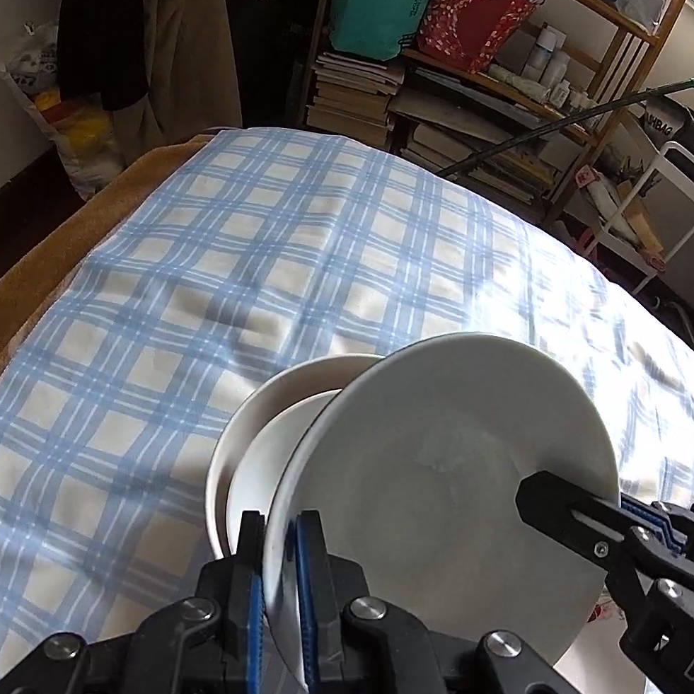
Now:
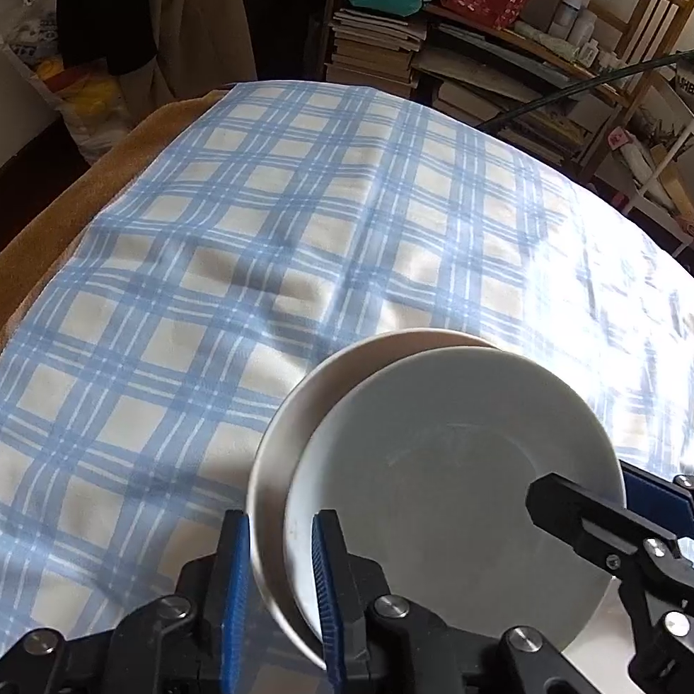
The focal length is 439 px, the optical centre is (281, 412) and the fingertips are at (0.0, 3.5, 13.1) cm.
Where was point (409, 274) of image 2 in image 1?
[358, 311]
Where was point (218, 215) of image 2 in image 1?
[196, 257]
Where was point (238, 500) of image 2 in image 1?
[201, 498]
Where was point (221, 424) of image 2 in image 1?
[191, 435]
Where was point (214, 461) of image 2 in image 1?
[184, 465]
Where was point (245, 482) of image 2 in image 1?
[205, 482]
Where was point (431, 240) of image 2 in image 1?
[381, 281]
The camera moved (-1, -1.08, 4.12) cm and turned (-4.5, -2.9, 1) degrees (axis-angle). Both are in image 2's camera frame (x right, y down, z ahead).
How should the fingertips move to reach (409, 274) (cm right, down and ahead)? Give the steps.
In image 1: (358, 311)
Lens distortion: too large to triangulate
Depth by eye ≈ 24.5 cm
Right of the camera ≈ 7.7 cm
Down from the camera ≈ -8.3 cm
From the fingertips = (right, down, depth) − fingertips = (7.7, -8.3, 24.5) − (0.0, 3.5, 13.1) = (7.7, -11.8, 11.4) cm
Between the fingers? no
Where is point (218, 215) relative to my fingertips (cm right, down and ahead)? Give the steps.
In image 1: (196, 257)
Lens distortion: too large to triangulate
Depth by eye ≈ 26.8 cm
Right of the camera ≈ -4.2 cm
Down from the camera ≈ -13.1 cm
From the fingertips = (right, down, depth) − fingertips = (-4.2, -13.1, 26.8) − (0.0, 3.5, 13.1) = (-4.2, -16.6, 13.7) cm
Between the fingers? no
